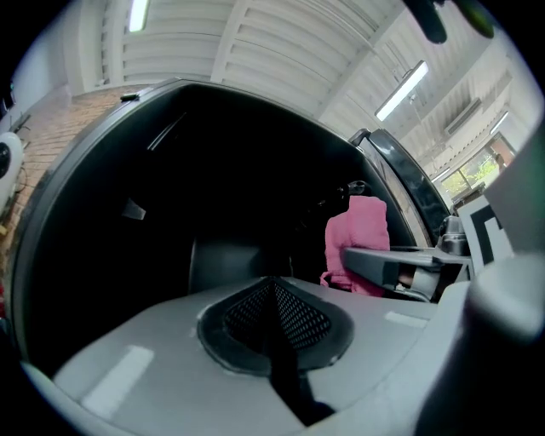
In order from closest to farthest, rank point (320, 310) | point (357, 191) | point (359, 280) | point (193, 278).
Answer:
point (320, 310) → point (359, 280) → point (357, 191) → point (193, 278)

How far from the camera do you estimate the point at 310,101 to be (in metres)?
1.366

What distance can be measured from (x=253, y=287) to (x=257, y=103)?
0.198 meters

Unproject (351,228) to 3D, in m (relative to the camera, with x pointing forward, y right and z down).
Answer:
(0.136, 0.091, 0.015)

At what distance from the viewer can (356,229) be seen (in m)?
0.133

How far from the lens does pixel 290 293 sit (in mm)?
82

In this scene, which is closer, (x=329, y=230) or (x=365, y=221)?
(x=365, y=221)

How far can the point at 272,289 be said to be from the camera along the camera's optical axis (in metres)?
0.101

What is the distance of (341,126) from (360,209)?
2323 mm

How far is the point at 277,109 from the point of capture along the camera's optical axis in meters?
0.138

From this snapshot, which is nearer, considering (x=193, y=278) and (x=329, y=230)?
(x=329, y=230)

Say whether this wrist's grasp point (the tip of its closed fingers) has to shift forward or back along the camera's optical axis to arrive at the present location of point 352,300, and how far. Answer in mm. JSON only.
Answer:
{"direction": "back", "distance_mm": 51}

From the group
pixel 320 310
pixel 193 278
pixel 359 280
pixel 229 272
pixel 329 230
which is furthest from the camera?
pixel 229 272

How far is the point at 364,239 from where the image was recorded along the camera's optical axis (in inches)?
4.91

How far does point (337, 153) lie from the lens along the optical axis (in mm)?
198

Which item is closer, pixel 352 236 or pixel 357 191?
pixel 352 236

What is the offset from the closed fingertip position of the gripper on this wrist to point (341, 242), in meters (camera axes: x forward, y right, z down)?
(0.035, 0.076, -0.020)

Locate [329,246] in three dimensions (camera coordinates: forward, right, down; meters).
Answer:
(0.157, 0.074, 0.041)

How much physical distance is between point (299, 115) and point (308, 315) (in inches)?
8.51

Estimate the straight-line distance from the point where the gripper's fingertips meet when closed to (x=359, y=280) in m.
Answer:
0.099

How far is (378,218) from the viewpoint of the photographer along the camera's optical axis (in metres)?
0.122

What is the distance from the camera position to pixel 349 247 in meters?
0.138

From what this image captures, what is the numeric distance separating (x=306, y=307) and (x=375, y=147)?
0.290 m

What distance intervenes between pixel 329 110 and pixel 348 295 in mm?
2244

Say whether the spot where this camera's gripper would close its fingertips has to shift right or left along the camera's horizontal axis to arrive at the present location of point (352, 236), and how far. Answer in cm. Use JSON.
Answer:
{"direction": "right", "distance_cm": 8.4}

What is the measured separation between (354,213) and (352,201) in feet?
0.058

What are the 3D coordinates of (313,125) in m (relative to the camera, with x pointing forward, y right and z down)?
(0.159, 0.058, -0.131)
